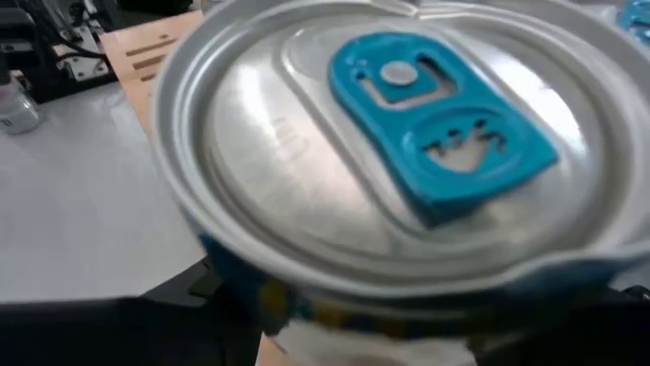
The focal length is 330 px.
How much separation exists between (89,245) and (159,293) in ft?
1.314

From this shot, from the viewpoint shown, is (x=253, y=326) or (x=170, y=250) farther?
(x=170, y=250)

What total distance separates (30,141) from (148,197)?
0.233 m

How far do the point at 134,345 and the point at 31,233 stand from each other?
1.568 feet

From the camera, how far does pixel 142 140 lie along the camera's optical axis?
1.612 ft

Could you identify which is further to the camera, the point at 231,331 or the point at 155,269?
the point at 155,269

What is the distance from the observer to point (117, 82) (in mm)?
589

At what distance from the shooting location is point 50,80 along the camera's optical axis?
1.738 ft

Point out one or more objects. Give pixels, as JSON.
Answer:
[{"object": "blue-tabbed can", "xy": [406, 153]}]

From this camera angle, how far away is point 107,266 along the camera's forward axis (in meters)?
0.360

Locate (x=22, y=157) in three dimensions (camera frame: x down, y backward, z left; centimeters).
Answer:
(-3.6, -46.7, 42.8)

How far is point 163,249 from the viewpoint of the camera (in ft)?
1.233

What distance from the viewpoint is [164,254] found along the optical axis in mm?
371

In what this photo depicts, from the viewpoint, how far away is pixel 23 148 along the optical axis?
47.8cm

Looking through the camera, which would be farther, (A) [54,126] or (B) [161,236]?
(A) [54,126]

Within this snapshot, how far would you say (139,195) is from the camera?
0.425 metres

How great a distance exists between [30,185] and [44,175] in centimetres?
2.0

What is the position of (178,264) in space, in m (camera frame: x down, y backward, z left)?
(0.091, -0.364, 0.161)
